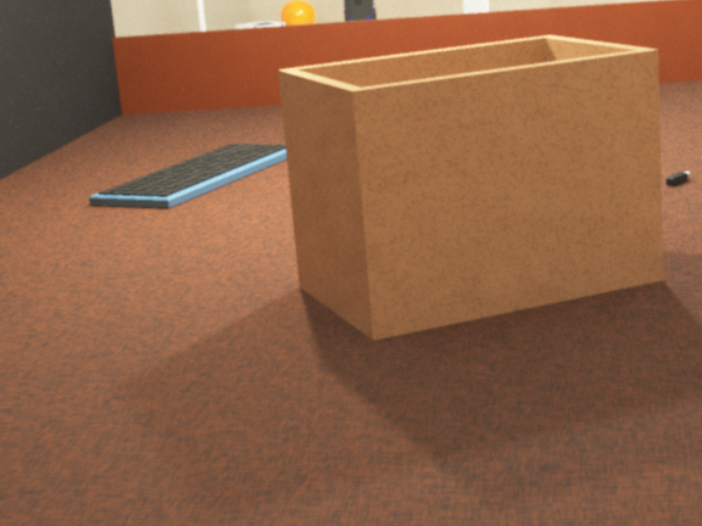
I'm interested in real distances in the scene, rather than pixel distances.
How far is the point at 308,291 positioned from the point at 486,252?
213mm

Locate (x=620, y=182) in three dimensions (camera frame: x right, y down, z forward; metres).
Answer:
(0.249, -0.075, 1.218)

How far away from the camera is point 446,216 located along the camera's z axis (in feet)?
3.81

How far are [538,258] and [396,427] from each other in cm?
30.1

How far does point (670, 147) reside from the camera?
185.9 cm

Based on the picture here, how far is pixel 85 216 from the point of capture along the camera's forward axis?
1.75 metres

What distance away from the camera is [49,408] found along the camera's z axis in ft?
3.50

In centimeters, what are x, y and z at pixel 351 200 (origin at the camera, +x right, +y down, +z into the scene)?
(0.1, -5.5, 115.2)

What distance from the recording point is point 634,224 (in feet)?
4.05

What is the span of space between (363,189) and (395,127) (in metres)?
0.06

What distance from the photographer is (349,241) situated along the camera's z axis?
1.18 meters

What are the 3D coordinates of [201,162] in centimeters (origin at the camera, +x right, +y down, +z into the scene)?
(-22.0, -14.8, 195.8)

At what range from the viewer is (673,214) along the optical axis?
58.90 inches

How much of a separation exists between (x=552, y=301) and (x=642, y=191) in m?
0.13

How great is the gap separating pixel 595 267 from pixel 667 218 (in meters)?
0.29

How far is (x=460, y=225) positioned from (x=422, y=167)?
0.07m

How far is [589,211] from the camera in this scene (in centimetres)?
121.3

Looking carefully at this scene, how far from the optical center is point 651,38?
2.42 metres
